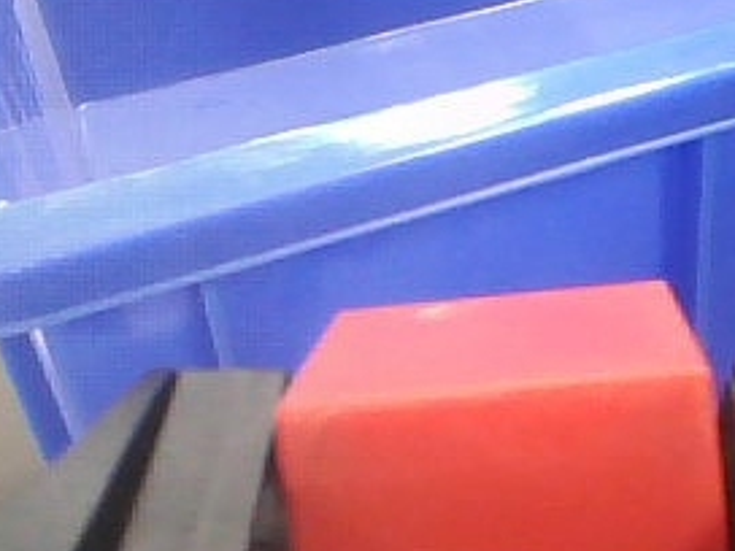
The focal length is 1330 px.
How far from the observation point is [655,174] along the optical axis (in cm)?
26.6

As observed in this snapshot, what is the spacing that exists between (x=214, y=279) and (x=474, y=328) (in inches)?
5.01

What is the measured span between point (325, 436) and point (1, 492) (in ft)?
1.082

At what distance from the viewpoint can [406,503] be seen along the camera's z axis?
10.4cm

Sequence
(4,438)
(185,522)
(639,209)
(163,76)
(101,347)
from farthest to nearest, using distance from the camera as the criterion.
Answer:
1. (163,76)
2. (4,438)
3. (639,209)
4. (101,347)
5. (185,522)

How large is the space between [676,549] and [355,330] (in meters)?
0.036

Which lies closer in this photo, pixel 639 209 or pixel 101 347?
pixel 101 347

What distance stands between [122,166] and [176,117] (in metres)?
0.039

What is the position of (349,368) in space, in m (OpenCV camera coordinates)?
(-0.001, 0.008, 0.112)

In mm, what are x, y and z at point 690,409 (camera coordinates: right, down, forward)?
(25, 10, 102)

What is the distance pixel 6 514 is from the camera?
0.314 ft

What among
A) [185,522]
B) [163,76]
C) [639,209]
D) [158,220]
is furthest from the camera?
[163,76]

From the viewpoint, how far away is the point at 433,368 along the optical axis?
0.109 metres

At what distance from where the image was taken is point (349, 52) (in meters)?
0.584

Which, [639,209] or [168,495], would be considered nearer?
[168,495]

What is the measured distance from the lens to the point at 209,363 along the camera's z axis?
0.259 metres

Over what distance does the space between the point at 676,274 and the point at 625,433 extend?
0.627ft

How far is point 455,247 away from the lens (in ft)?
0.851

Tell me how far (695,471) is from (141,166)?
0.448 metres

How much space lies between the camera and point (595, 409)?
0.332 ft

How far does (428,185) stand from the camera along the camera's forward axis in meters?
0.237

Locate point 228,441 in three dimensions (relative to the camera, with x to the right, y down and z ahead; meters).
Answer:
(-0.010, 0.012, 0.106)

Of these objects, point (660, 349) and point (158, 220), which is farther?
point (158, 220)
